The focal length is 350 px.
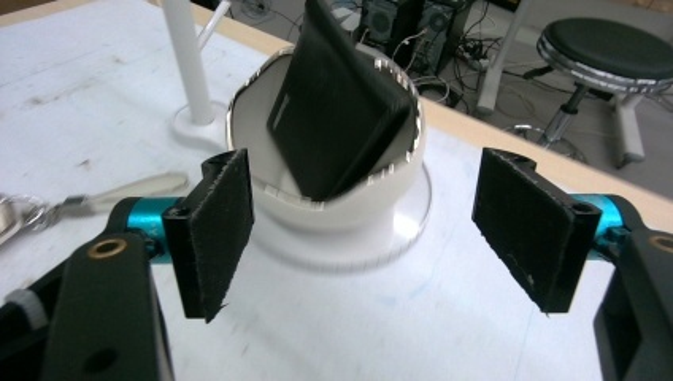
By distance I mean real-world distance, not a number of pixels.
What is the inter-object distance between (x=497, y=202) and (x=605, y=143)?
1.671 m

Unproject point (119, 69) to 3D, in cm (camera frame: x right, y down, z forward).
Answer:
(-25.1, -14.1, 39.8)

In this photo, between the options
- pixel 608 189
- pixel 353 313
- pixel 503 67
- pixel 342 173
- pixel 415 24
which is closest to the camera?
pixel 342 173

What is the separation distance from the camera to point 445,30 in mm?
1492

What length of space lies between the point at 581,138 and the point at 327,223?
1.573m

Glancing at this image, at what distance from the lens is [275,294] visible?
0.235 m

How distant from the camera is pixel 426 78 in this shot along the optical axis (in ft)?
5.209

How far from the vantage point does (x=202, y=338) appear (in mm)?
212

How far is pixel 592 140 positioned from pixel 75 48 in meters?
1.681

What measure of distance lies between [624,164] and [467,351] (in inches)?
58.78

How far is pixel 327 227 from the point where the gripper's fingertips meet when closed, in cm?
10.7

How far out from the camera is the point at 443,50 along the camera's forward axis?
1565mm

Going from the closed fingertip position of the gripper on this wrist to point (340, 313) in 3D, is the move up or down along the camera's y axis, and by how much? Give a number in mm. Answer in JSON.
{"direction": "down", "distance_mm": 76}

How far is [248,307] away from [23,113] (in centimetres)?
31.1

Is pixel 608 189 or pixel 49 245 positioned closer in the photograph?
pixel 49 245

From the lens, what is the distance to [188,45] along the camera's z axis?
0.891 feet

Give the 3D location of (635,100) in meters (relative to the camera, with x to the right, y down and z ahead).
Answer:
(1.298, -0.386, 1.483)

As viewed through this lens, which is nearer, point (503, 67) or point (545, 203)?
point (545, 203)

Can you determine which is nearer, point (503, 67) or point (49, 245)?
point (49, 245)

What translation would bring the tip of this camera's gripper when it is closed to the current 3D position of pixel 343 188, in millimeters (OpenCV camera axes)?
(-4, -8, 94)

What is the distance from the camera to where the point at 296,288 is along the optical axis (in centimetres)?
23.9

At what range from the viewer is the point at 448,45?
5.224ft

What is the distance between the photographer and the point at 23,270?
0.231 m

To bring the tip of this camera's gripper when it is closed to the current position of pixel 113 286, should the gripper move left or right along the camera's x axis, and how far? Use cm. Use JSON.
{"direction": "left", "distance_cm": 4.6}

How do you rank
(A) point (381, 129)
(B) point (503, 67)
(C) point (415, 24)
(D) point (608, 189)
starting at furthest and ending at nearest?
(B) point (503, 67) > (C) point (415, 24) > (D) point (608, 189) > (A) point (381, 129)

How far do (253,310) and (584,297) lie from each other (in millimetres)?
240

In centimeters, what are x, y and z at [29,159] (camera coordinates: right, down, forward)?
(-26.6, -2.6, 29.7)
